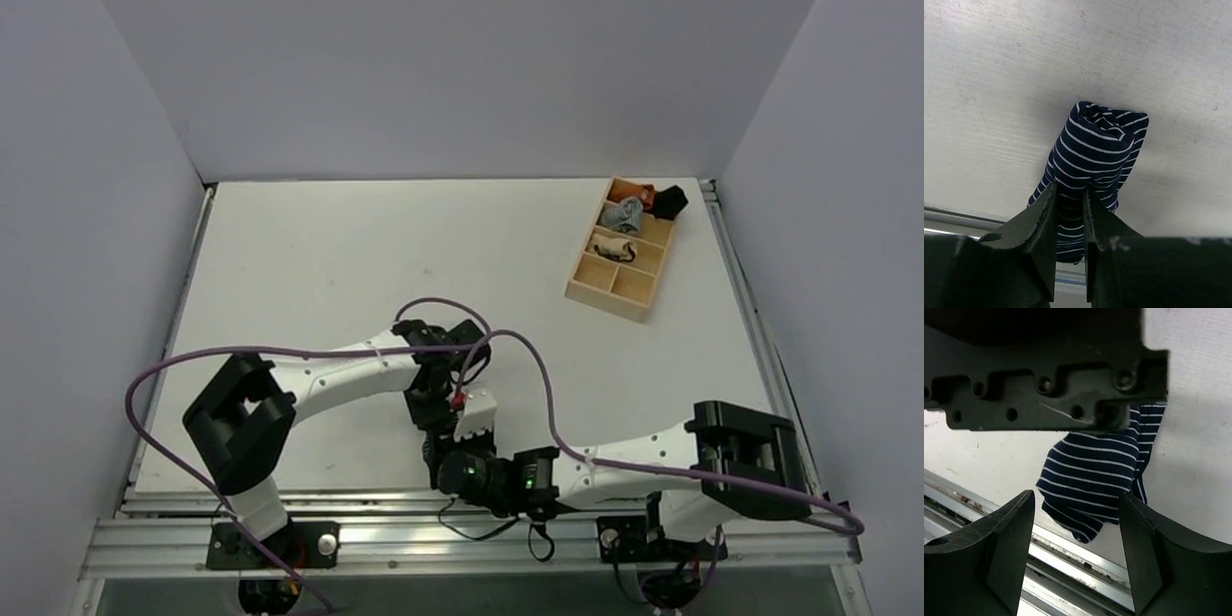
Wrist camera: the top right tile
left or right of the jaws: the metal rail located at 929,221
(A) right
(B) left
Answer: (B)
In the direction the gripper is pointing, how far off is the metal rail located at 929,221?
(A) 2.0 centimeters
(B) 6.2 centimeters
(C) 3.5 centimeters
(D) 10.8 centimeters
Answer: (A)
